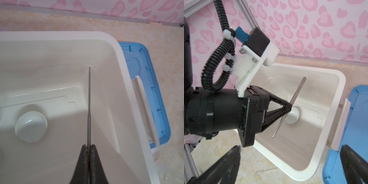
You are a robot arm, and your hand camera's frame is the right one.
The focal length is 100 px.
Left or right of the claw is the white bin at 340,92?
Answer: I'm going with right.
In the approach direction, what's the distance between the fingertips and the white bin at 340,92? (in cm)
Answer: The white bin at 340,92 is 13.6 cm ahead.
